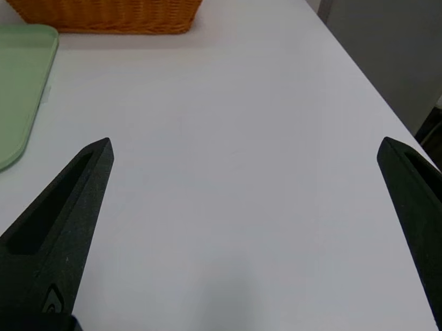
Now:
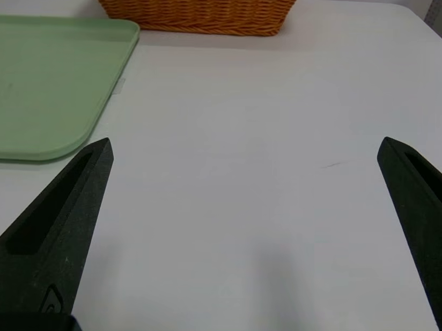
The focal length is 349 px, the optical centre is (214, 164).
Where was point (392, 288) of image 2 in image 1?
[276, 242]
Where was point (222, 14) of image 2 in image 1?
[136, 17]
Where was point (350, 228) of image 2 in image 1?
[248, 201]
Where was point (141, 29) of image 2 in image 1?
[60, 33]
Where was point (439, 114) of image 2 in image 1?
[320, 99]
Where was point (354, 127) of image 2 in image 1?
[253, 117]
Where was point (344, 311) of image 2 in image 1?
[242, 263]
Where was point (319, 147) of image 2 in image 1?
[225, 137]
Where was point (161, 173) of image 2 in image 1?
hidden
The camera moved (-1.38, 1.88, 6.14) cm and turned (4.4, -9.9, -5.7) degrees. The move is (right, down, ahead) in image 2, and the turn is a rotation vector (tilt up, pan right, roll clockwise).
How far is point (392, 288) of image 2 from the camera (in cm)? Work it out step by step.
In image 1: (276, 242)
Lens distortion: small
Without the rotation = (276, 242) rotated by (-4.4, 9.9, 5.7) degrees = (333, 284)
Parallax in x = 333 - 392 = -59 px
Pixels from centre = 333 - 214 = 119 px
Depth = (focal length * move right - pixels from centre * move ahead) / parallax = (349 * (-1.38) - 119 * 6.14) / (-59) = (-481.62 - 730.66) / (-59) = -1212.28 / (-59) = 20.5 cm
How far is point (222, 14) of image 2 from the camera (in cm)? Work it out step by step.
In image 1: (136, 17)
Lens distortion: small
Without the rotation = (136, 17) rotated by (-4.4, 9.9, 5.7) degrees = (212, 46)
Parallax in y = 46 - 14 = 32 px
Pixels from centre = 46 - 164 = -118 px
Depth = (focal length * move down - pixels from centre * move ahead) / parallax = (349 * 1.88 - (-118) * 6.14) / 32 = (656.12 - (-724.52)) / 32 = 1380.64 / 32 = 43.1 cm
